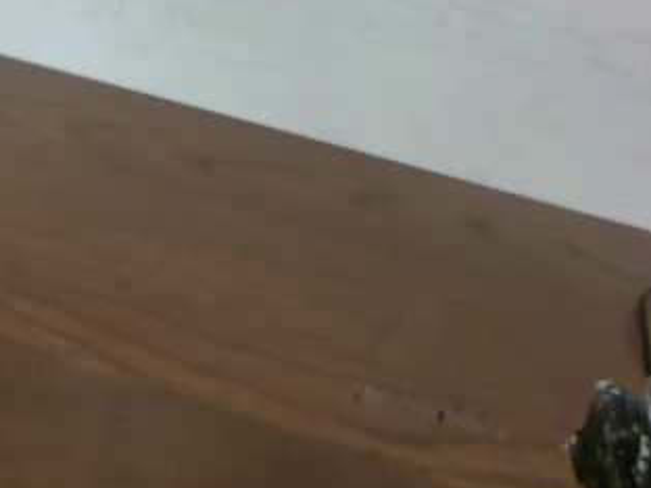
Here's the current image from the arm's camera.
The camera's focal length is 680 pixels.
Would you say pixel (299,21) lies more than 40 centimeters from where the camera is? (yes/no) Yes.
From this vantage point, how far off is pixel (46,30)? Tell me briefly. 60.0 centimeters.
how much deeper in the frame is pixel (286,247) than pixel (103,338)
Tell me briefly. Roughly 11.7 centimeters farther from the camera.
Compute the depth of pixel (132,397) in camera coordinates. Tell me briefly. Pixel (132,397) sits about 31.6 centimeters away.
